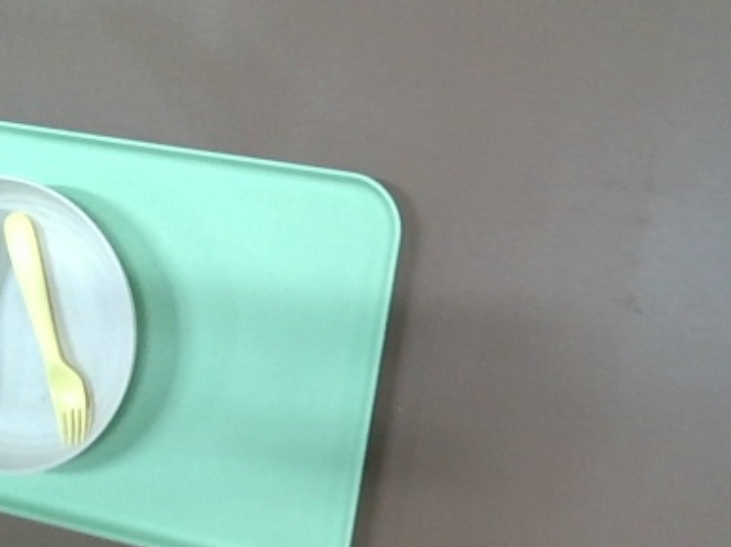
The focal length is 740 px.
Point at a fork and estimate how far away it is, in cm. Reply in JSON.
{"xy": [67, 390], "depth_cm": 49.2}
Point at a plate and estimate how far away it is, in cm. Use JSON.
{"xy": [12, 437], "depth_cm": 50.8}
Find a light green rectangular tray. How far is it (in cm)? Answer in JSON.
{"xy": [228, 458], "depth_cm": 48.5}
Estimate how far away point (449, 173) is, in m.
0.444
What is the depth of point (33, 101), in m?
0.491
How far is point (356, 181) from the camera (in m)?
0.453
